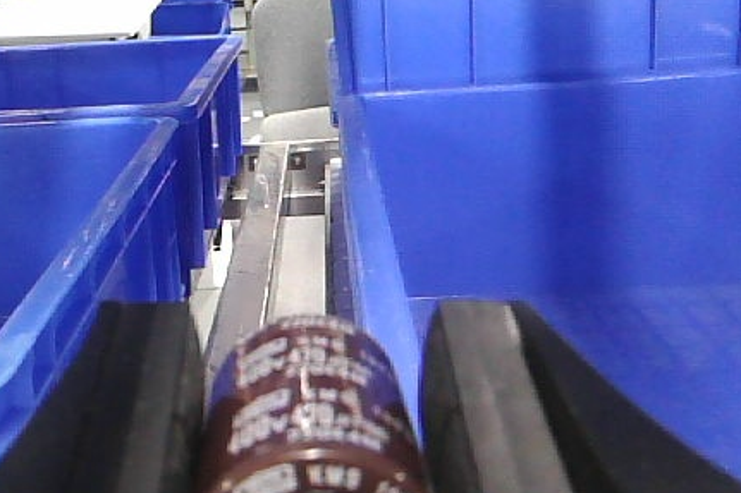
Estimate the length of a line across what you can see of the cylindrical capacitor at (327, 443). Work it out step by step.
True span ~ 2.5 cm
Opposite edges: (205, 443), (416, 443)
Span in pixels = 416 - 205 = 211 px
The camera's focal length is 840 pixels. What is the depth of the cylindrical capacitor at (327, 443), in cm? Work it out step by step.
Depth = focal length * true span / span in pixels = 840 * 2.5 / 211 = 10.0 cm
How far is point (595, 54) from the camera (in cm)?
62.4
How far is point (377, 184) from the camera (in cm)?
41.8
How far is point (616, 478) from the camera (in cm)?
7.7
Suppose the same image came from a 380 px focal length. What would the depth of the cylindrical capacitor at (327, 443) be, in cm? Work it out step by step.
Depth = focal length * true span / span in pixels = 380 * 2.5 / 211 = 4.5 cm
